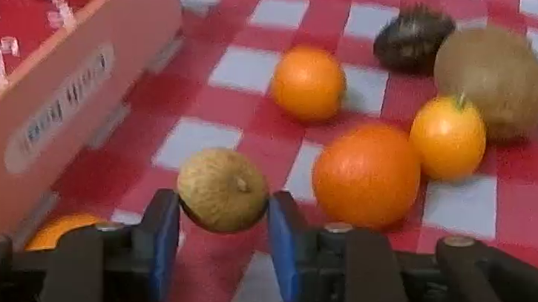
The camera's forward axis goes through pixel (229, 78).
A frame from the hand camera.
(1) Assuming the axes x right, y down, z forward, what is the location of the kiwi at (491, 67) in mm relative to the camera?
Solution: (112, -2, 214)
